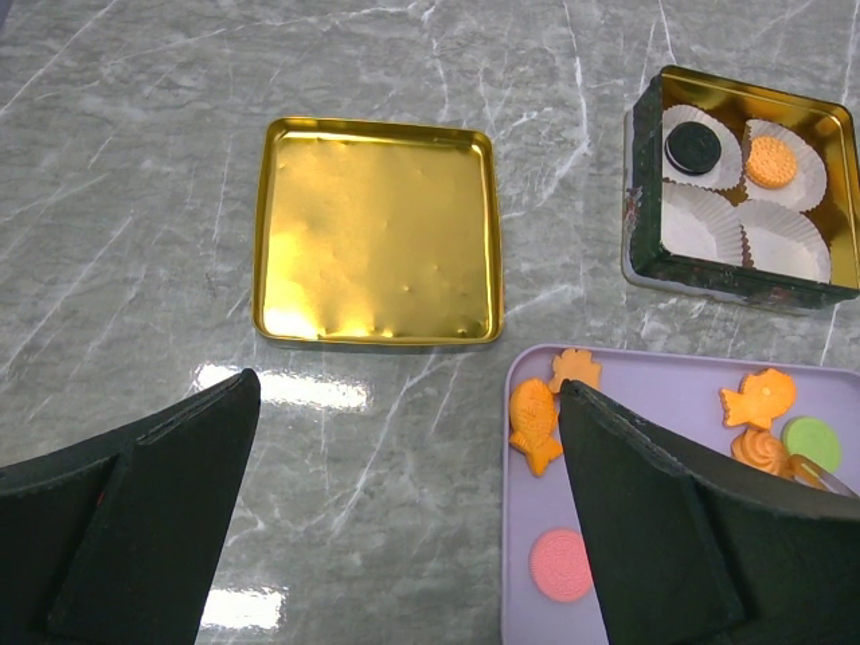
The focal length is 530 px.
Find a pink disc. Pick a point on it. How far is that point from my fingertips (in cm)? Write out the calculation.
Where the fingertips would meet: pixel (407, 388), depth ≈ 14.9 cm
Pink disc: pixel (559, 561), depth ≈ 33.9 cm
Forward = object depth - fingertip depth = 33.9 - 14.9 = 19.0 cm
Right of the fingertips ≈ 9.1 cm
Down from the fingertips ≈ 13.5 cm
Straight-line distance = √(forward² + right² + down²) = √(19.0² + 9.1² + 13.5²) = 25.0 cm
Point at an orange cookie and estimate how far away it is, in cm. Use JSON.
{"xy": [771, 164], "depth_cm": 44.5}
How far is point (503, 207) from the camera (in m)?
0.417
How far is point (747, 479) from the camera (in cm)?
7.9
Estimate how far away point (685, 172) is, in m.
0.438
